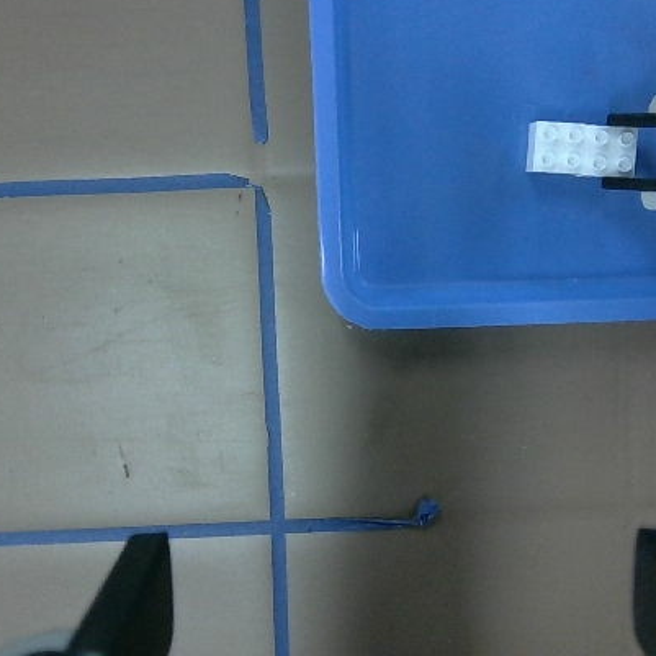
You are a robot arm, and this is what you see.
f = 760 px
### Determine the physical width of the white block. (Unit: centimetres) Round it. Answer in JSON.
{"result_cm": 3}

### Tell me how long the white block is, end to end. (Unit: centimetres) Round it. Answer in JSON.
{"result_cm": 7}

